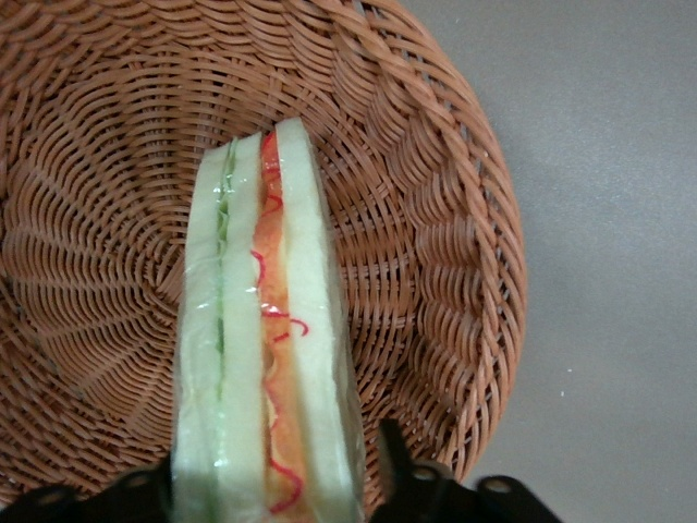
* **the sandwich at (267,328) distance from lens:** 13 centimeters
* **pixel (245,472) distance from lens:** 11 centimeters
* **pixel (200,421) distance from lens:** 12 centimeters
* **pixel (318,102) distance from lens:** 18 centimeters
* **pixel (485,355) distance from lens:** 16 centimeters
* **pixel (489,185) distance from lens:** 14 centimeters
